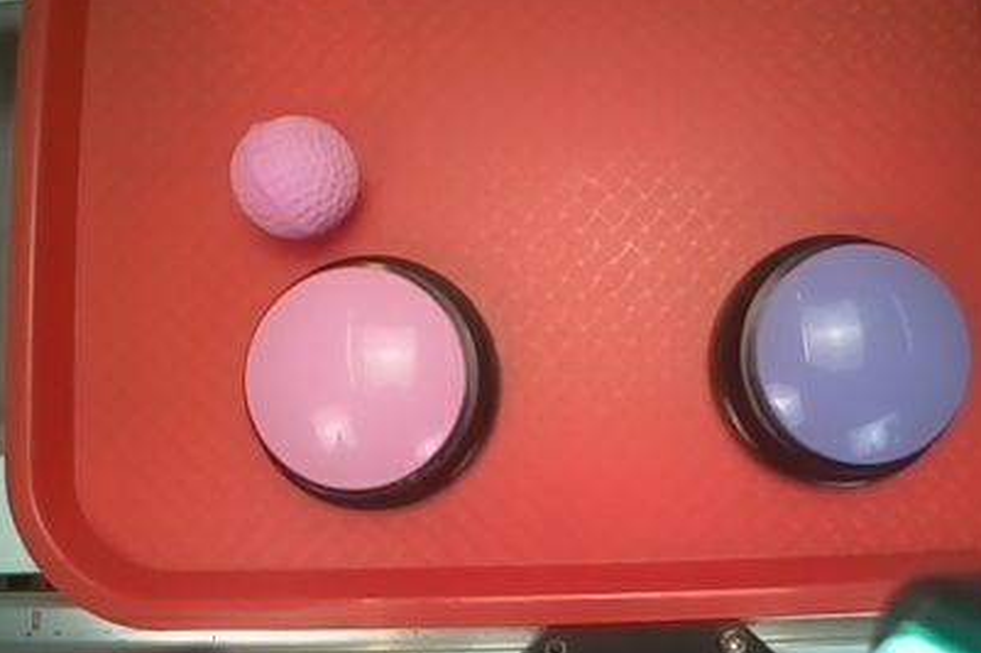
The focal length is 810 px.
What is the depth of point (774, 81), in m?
0.29
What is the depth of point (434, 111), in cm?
29.2
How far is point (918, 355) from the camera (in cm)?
25.3
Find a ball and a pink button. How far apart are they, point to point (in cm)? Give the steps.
Ball: at (294, 177), depth ≈ 25.7 cm
Pink button: at (353, 380), depth ≈ 25.1 cm
Difference across the image ≈ 6.9 cm
Depth difference = 25.7 − 25.1 = 0.6 cm
Straight-line distance = √(difference across the image² + depth difference²) = √(6.9² + 0.6²) = 6.9 cm
